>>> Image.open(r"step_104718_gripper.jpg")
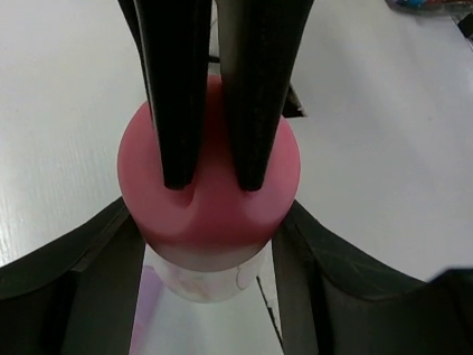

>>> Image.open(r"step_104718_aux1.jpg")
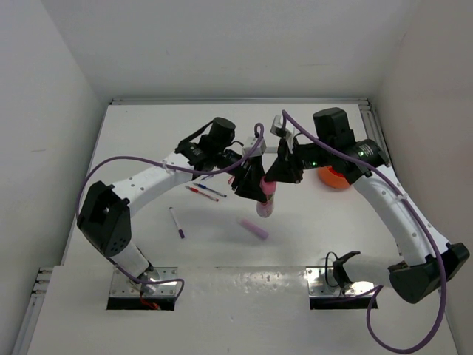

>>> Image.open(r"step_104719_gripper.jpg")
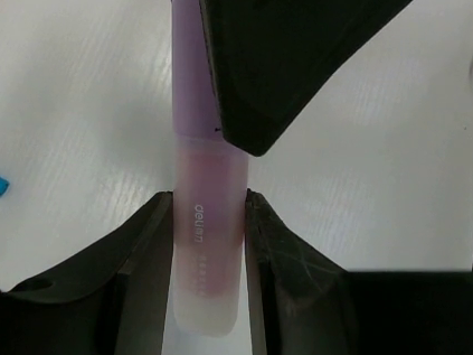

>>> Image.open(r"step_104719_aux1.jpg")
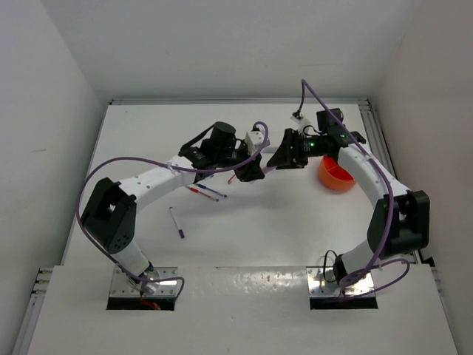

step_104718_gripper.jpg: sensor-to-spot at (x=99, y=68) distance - 43.4 cm
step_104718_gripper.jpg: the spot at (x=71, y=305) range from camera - 7.9 cm
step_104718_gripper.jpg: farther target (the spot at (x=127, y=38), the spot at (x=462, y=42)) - the spot at (x=462, y=42)
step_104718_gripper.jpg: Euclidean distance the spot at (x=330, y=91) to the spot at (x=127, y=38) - 25.1 cm
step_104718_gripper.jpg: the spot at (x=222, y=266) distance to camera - 10.5 cm
